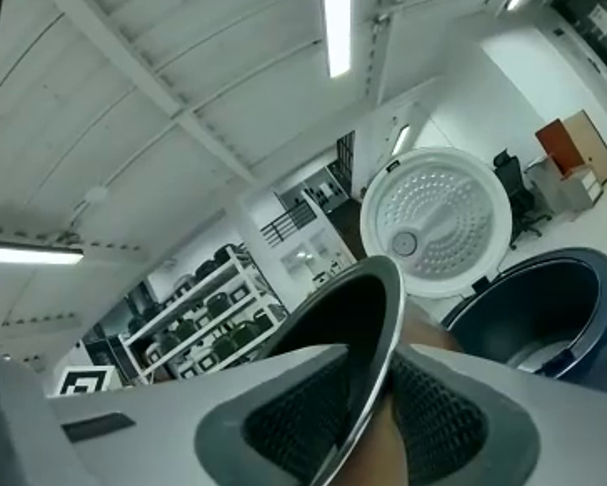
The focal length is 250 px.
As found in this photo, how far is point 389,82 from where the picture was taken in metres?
2.956

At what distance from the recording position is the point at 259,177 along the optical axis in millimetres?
3306

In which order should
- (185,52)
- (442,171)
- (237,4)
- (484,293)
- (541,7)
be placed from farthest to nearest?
(541,7) > (185,52) > (237,4) > (442,171) > (484,293)

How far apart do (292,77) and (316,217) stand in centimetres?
356.0

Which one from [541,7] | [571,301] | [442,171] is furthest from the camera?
[541,7]

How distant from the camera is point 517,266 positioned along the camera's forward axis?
11.89 inches

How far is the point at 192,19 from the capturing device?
1.263 metres

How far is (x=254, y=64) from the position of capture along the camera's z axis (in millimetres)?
1858

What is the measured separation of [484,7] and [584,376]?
14.280 ft

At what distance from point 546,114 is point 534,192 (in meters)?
0.989

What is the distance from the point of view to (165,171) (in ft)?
8.146

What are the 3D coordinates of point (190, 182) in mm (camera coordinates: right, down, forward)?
(-1326, -666, 2901)

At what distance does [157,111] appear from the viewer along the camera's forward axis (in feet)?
5.828

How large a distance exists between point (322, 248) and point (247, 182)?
105.23 inches

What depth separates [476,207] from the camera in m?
0.361

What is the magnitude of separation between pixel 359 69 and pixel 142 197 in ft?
9.198

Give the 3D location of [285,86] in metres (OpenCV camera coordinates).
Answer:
(-0.240, -1.547, 2.290)

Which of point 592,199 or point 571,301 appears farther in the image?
point 592,199

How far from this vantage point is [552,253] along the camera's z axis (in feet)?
0.808

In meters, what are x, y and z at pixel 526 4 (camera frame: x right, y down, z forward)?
(3.196, -3.771, 1.867)

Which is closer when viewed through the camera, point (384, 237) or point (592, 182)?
point (384, 237)

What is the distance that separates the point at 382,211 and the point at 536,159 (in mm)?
3401

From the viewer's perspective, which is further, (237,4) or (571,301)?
(237,4)
